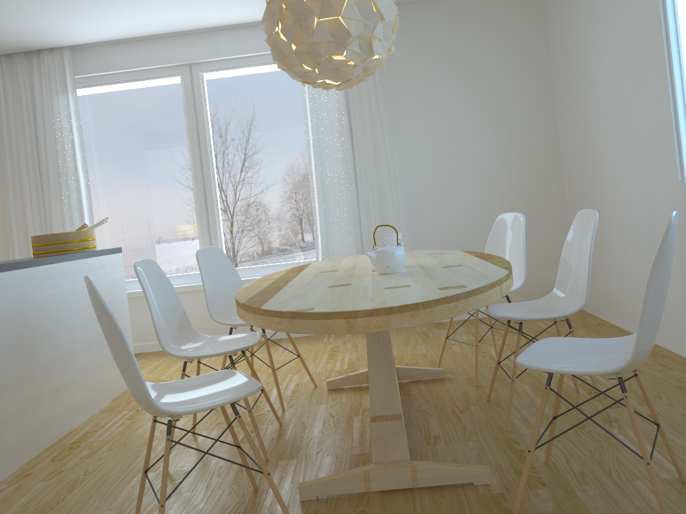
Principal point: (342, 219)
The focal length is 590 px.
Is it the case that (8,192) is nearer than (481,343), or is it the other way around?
(481,343)

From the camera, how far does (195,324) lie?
5.15 m

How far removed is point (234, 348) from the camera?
8.76 feet

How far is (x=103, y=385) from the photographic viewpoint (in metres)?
3.64

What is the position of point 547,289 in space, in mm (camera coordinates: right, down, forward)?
(1728, 590, 5005)

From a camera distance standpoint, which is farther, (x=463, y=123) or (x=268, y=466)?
(x=463, y=123)

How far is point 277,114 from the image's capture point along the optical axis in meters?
5.19

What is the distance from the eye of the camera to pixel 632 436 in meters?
2.34

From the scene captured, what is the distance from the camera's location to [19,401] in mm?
2807

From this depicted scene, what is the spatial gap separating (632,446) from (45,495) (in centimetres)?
233

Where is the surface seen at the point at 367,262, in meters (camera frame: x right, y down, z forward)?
(0.13, 0.23, 3.26)

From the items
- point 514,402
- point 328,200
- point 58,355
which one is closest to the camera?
point 514,402

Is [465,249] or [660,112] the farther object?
[465,249]

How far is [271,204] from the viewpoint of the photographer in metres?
5.20

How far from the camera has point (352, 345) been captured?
14.9 ft

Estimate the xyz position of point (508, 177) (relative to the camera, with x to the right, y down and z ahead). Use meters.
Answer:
(1.39, -0.36, 5.01)

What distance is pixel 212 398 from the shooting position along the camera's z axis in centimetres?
194

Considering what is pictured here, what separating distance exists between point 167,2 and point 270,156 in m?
1.48

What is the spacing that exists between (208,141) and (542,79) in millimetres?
2916

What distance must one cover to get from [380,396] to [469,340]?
2.26m

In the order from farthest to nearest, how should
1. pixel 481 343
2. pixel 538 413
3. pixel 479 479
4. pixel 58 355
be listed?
1. pixel 481 343
2. pixel 58 355
3. pixel 479 479
4. pixel 538 413

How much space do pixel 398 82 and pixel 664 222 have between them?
96.9 inches

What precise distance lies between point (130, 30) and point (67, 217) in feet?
5.50
